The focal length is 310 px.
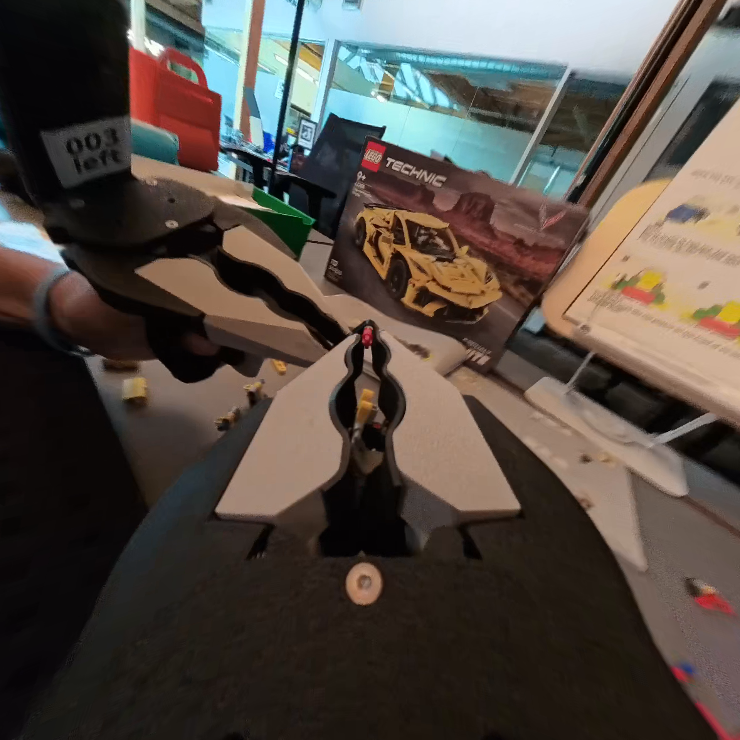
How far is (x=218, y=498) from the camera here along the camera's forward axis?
67 mm

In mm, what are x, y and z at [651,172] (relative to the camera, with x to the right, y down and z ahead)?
(2572, -1804, 2836)

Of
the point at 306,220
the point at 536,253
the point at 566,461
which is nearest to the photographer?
the point at 566,461

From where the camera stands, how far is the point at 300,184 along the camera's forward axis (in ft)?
3.691

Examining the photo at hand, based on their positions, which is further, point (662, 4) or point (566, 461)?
point (662, 4)

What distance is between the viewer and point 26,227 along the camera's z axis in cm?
40.0

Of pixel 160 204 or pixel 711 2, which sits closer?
pixel 160 204

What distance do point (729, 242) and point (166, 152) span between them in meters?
1.185

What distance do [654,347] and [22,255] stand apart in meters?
0.613

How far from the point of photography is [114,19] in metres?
0.117

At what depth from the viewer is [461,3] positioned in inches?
136.35

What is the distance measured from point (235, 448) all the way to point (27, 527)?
15.0cm

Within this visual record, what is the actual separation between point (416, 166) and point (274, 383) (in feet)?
1.390

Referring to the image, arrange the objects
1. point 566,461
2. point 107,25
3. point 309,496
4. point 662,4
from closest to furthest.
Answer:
point 309,496
point 107,25
point 566,461
point 662,4

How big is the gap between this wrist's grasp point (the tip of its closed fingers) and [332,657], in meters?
0.123

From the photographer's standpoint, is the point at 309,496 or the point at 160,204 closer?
the point at 309,496

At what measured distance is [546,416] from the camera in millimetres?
461

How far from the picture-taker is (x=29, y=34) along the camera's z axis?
10.3 cm

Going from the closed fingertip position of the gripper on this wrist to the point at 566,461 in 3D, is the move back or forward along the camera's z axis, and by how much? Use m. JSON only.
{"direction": "forward", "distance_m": 0.226}

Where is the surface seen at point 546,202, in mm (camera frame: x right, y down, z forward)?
(235, -224, 414)

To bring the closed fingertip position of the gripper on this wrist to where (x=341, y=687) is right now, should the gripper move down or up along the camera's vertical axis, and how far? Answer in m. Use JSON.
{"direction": "down", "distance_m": 0.056}

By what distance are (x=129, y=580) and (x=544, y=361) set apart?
3309mm

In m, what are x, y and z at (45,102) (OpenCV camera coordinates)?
(-0.126, -0.104, 0.120)

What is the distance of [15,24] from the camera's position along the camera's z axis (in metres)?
0.100

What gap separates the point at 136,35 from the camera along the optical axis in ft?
13.864

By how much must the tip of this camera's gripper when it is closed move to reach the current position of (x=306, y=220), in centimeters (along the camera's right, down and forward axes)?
(-12.5, -28.0, 45.9)

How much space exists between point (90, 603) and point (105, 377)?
0.185 m
